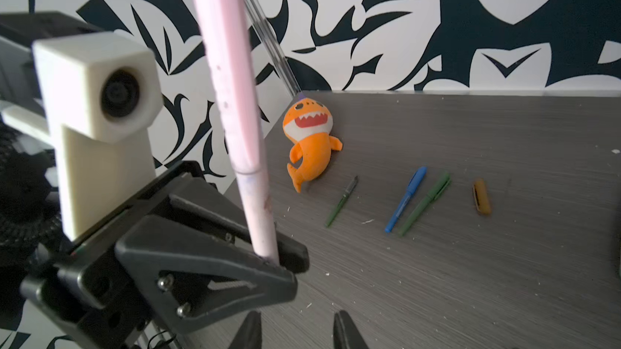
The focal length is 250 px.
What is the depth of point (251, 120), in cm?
7.7
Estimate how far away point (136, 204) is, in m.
0.131
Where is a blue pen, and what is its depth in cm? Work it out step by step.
Pixel: (417, 178)
Opposite edges: (385, 231), (424, 166)
Size in pixels = √((424 - 385)² + (231 - 166)²) = 76 px
Actual size ≈ 13.9 cm
Distance = focal length × actual size / size in pixels = 250 × 13.9 / 76 = 45.7 cm
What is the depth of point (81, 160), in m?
0.102
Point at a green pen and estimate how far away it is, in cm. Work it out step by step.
Pixel: (444, 180)
Opposite edges: (400, 235), (449, 174)
Size in pixels = √((449 - 400)² + (235 - 174)²) = 78 px
Actual size ≈ 13.5 cm
Distance = focal length × actual size / size in pixels = 250 × 13.5 / 78 = 43.3 cm
